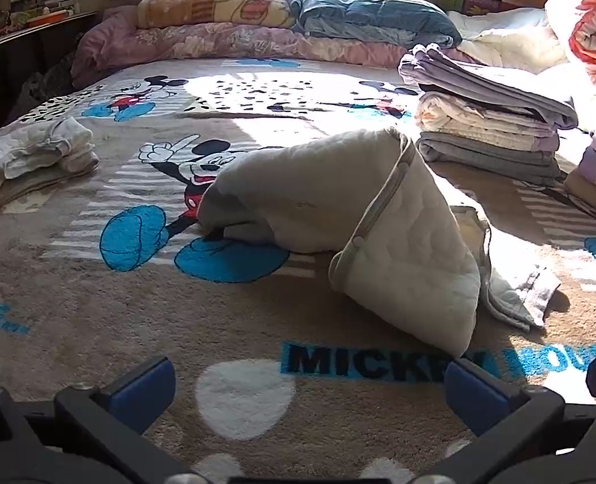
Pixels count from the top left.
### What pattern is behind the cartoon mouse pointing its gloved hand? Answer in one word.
Stripes

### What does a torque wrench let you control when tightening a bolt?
The amount of turning force

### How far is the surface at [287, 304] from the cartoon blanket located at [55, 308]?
Just about 9 inches.

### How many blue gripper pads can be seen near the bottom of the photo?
There are two blue gripper pads.

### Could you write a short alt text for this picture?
A robot gripper faces a crumpled cream quilted garment on a sunlit bed with a cartoon blanket and stacks of folded cloth.

